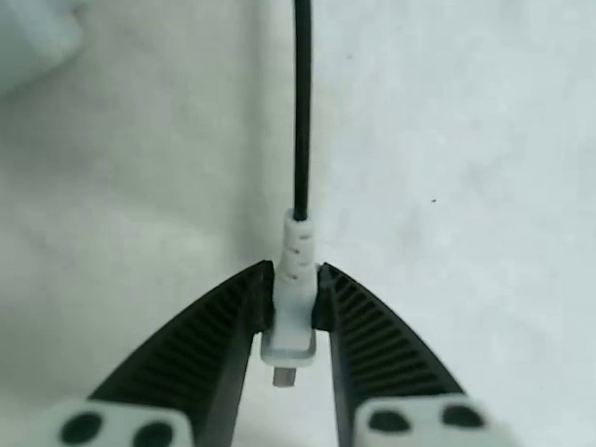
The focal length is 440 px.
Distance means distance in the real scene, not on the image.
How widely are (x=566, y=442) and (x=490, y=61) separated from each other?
7.00 inches

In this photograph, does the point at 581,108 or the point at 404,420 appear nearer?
the point at 404,420

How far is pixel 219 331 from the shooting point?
0.336 feet

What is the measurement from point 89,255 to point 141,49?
6.8 cm

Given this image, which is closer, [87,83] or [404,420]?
[404,420]

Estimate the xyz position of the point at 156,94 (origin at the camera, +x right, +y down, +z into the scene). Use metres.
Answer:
(-0.034, -0.031, 0.107)

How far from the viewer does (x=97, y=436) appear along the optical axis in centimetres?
7.1

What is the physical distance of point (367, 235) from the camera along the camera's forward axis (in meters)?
0.129

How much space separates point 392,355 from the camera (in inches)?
3.70

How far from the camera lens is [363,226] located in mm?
127

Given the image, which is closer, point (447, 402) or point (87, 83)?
point (447, 402)

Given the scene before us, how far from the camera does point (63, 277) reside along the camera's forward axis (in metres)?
0.144

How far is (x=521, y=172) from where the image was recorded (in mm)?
116

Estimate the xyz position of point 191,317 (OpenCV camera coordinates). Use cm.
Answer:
(-2.6, 2.3, 10.7)

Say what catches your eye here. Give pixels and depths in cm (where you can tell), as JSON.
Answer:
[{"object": "table", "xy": [472, 136], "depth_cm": 11.0}, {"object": "black cord", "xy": [301, 97]}, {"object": "white two-prong plug", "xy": [290, 331], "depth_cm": 12.8}]

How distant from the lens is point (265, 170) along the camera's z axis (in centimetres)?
11.8

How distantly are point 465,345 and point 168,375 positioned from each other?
10.9 centimetres

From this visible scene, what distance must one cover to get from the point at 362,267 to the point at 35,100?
99 millimetres
